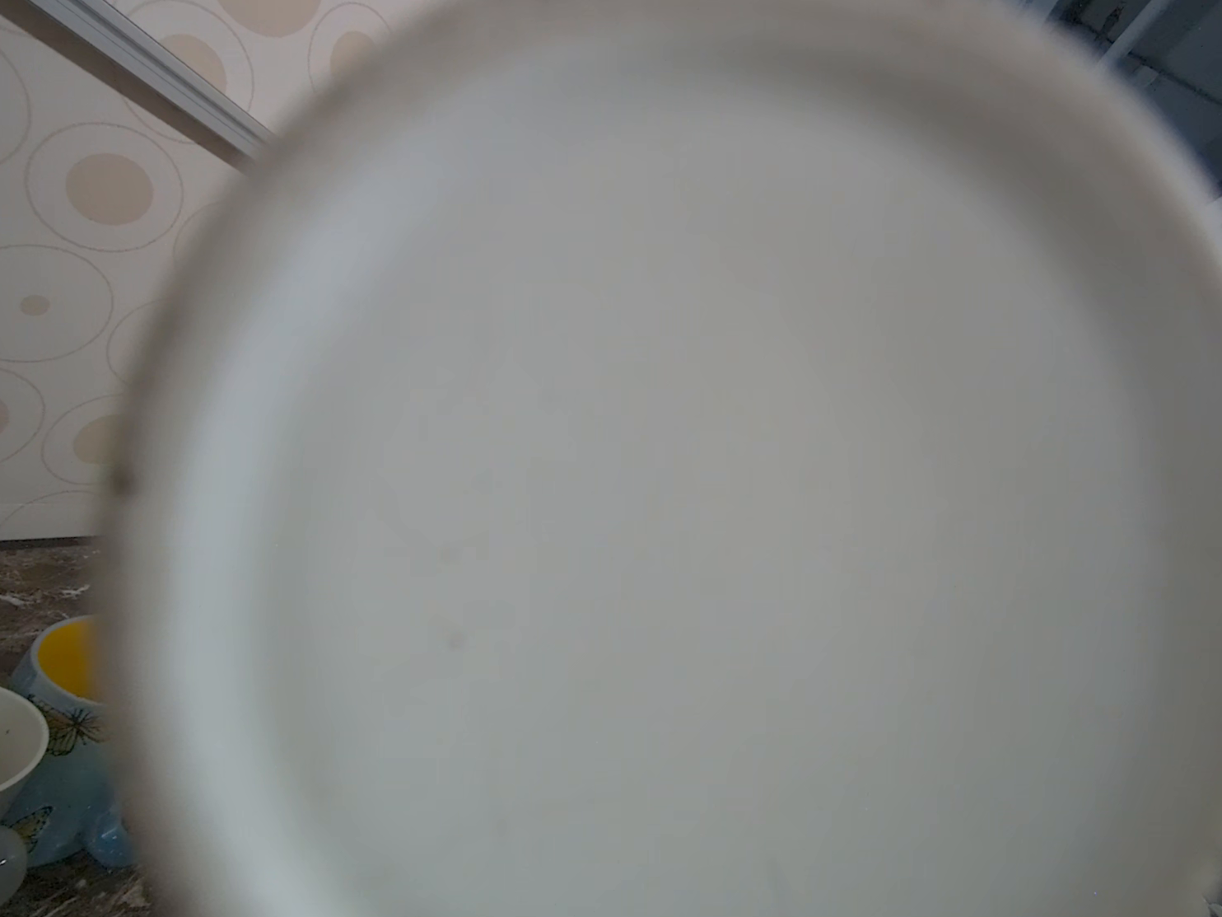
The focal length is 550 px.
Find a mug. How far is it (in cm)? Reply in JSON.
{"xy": [61, 813], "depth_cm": 32.9}
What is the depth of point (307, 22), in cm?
51.5
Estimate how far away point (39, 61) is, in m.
0.392
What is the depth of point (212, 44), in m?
0.463
